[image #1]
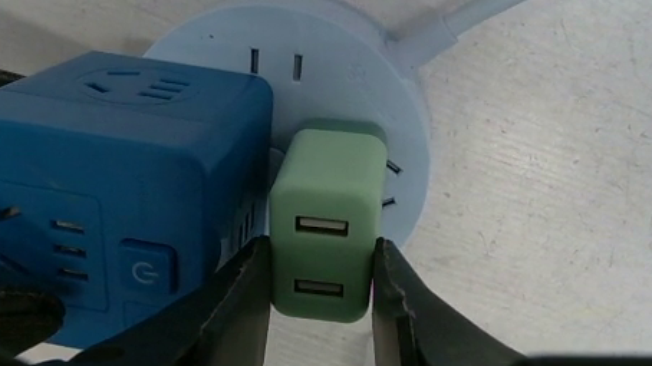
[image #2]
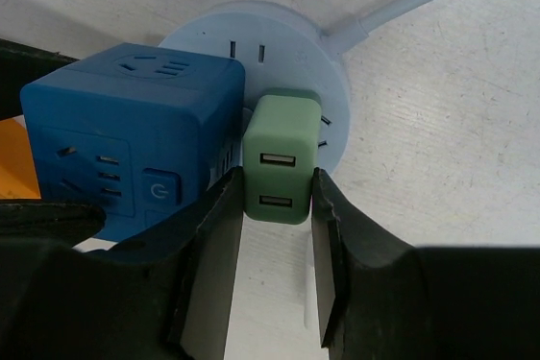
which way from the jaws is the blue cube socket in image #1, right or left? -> Left
